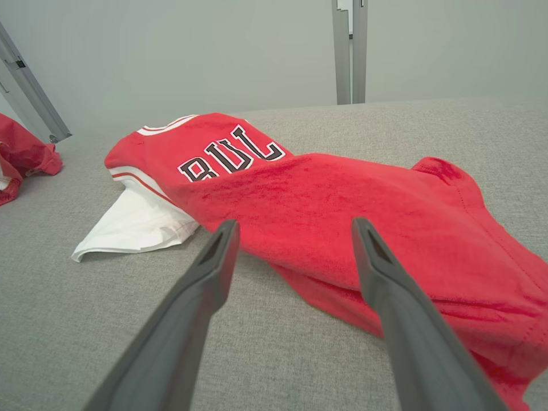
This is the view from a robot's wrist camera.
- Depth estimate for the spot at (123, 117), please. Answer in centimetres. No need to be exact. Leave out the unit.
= 94
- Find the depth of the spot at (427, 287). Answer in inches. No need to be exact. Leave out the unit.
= 6
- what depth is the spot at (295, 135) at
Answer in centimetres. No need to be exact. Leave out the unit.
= 38
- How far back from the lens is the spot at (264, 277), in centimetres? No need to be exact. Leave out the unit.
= 22
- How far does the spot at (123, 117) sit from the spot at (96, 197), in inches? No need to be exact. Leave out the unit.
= 28
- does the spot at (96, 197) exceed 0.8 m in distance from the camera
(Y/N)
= N.
